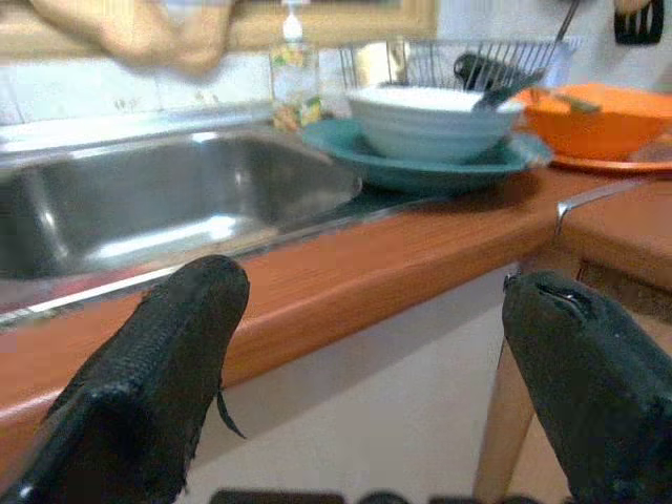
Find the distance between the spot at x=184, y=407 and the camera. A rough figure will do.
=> 0.07 metres
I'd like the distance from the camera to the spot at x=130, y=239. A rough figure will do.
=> 0.60 metres
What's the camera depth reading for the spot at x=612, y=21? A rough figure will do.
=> 0.76 metres
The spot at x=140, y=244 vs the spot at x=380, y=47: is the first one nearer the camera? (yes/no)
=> yes
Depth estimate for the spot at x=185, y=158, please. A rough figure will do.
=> 0.61 metres
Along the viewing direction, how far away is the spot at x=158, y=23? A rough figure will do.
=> 0.60 metres
